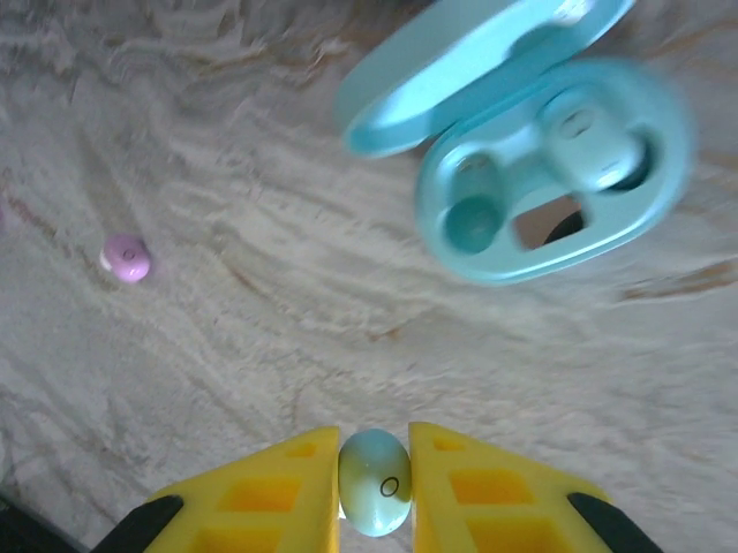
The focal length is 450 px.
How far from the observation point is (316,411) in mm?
164

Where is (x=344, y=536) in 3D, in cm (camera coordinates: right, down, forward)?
(-1.0, 9.7, 16.7)

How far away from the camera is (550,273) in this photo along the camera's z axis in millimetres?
117

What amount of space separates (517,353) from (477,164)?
0.054 meters

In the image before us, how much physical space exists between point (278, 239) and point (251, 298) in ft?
0.089

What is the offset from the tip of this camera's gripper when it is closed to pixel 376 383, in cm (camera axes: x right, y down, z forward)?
(0.1, 0.0, 5.6)

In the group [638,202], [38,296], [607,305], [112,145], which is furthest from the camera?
[38,296]

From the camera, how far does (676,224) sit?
102 millimetres

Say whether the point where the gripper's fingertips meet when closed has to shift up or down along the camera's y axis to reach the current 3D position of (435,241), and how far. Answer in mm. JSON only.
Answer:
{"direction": "up", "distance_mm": 44}

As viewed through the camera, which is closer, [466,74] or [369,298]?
[466,74]

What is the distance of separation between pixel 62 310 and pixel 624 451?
0.867 feet

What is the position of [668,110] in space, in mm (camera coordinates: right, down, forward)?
(58, -32, 86)

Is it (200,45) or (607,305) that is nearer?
(607,305)

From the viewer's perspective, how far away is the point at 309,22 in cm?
14.0

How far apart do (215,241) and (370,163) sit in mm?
75

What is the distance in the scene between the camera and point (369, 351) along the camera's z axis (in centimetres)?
14.9

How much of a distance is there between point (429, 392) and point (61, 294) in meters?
0.210

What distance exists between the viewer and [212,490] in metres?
0.066

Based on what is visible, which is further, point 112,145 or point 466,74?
point 112,145

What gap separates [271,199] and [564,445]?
0.394 feet

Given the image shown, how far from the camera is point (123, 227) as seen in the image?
20.2cm

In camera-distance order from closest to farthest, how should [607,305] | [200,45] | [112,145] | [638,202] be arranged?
[638,202] → [607,305] → [200,45] → [112,145]

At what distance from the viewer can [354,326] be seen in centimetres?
15.0

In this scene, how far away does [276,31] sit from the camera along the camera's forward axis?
14.7 cm

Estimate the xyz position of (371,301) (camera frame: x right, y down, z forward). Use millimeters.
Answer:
(0, 8, 145)

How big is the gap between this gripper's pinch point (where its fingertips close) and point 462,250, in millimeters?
50

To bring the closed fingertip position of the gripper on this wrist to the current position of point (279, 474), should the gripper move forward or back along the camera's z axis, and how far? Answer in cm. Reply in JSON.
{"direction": "back", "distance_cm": 2.2}
